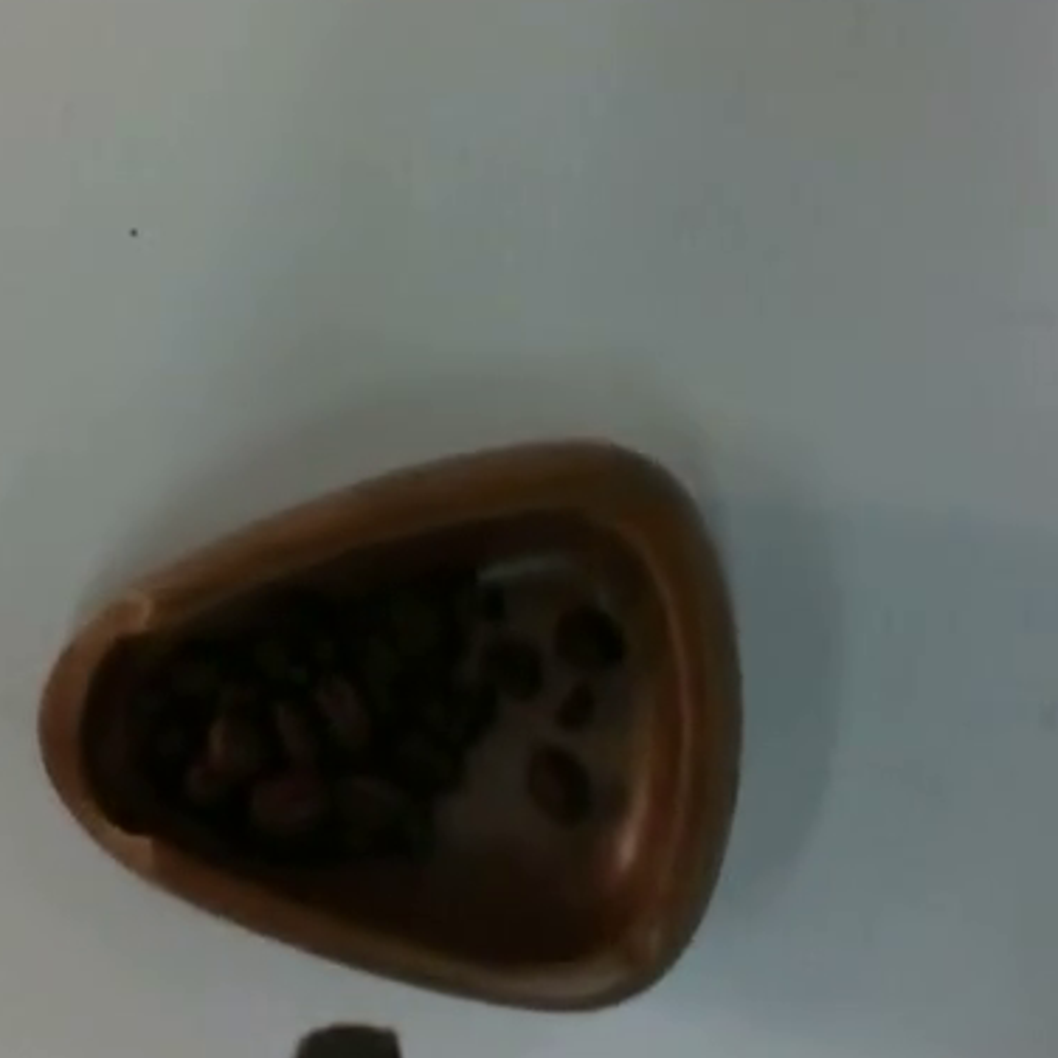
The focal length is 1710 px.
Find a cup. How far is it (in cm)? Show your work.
Location: (659, 806)
Opposite edges: (40, 725), (741, 725)
Span in pixels = 741 - 40 = 701 px
Real span ~ 9.7 cm
Distance = focal length * real span / span in pixels = 1710 * 9.7 / 701 = 23.7 cm
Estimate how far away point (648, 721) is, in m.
0.23
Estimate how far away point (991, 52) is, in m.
0.24
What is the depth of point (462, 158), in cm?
24.9
